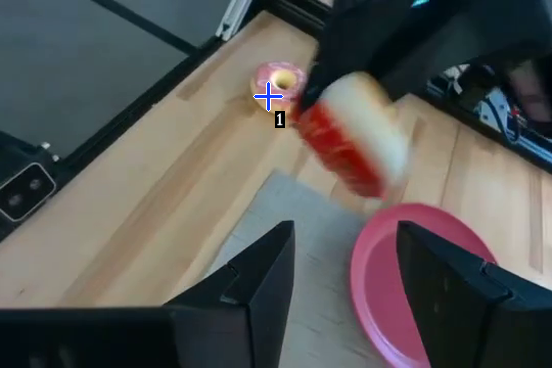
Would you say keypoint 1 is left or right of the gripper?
Should be left.
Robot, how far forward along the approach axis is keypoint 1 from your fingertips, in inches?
13.1 inches from the fingertips.
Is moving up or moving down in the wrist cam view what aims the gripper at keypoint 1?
It's up.
